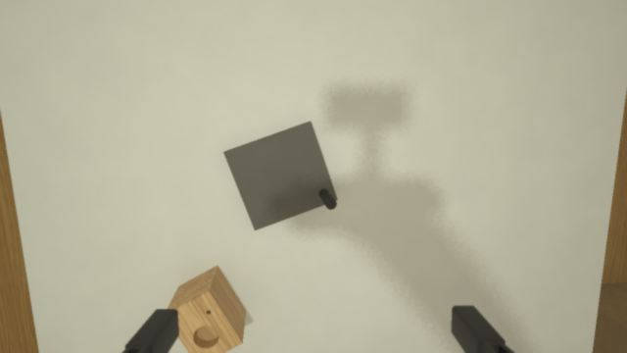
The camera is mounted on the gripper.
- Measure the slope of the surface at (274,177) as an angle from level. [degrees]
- approximately 0 deg
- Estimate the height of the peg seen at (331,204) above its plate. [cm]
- approximately 6 cm
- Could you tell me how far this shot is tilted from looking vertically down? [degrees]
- approximately 12 deg
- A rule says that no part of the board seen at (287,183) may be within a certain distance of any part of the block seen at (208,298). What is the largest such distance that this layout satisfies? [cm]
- approximately 7 cm
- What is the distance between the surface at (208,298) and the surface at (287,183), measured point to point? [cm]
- approximately 17 cm
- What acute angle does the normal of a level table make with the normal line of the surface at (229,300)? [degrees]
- approximately 90 deg
